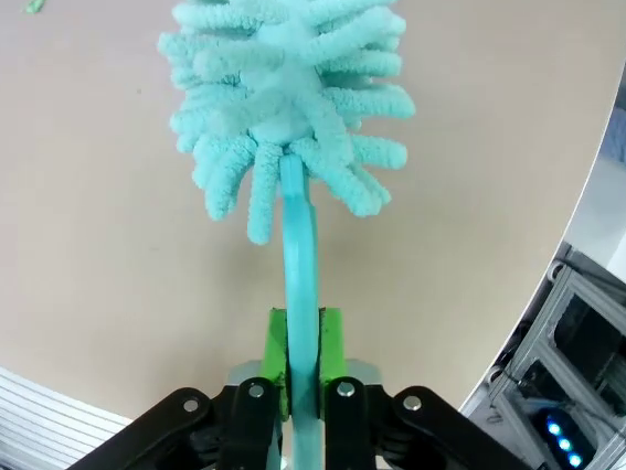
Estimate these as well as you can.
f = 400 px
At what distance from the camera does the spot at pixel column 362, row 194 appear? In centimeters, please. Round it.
about 11 centimeters
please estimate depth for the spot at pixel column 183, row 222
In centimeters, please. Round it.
about 25 centimeters
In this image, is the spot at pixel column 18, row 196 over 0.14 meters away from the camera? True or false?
true
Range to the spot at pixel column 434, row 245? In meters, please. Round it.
about 0.27 meters
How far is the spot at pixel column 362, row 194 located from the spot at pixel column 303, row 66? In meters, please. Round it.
about 0.04 meters
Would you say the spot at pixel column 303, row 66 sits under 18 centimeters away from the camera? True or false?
true
